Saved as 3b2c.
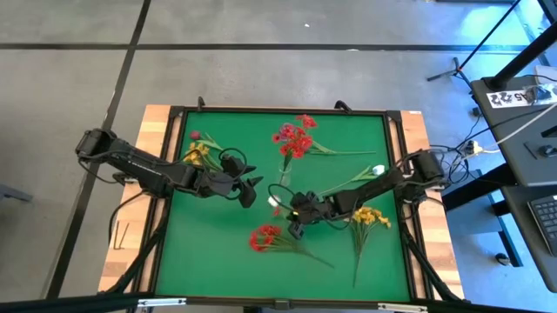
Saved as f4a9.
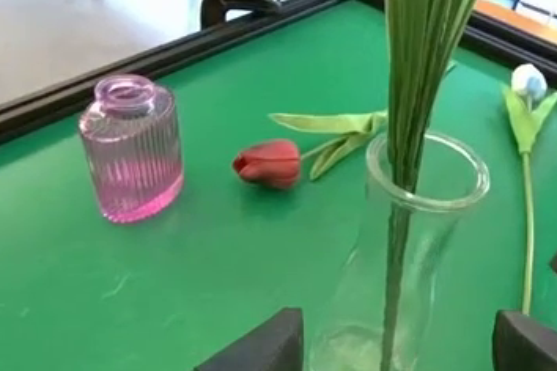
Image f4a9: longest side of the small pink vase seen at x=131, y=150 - 91 millimeters
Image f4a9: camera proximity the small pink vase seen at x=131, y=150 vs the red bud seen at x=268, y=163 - The small pink vase
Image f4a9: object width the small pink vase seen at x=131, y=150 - 57 millimeters
